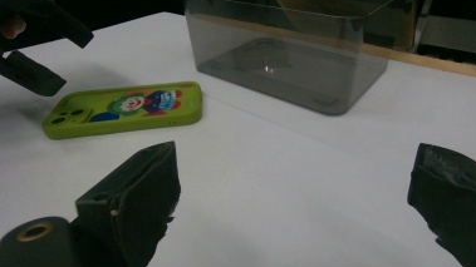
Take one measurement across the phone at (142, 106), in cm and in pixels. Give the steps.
Real span ≈ 15.1 cm
Edge pixels: (47, 118), (200, 100)
Span in pixels = √((200 - 47)² + (118 - 100)²) = 154 px
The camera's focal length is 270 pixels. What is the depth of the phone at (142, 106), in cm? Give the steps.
Distance from the camera = focal length × real span / span in pixels = 270 × 15.1 / 154 = 26.5 cm
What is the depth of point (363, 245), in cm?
17.1
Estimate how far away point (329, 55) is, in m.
0.250
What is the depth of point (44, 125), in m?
0.257
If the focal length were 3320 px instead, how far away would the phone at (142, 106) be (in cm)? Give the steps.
Distance from the camera = focal length × real span / span in pixels = 3320 × 15.1 / 154 = 325.5 cm
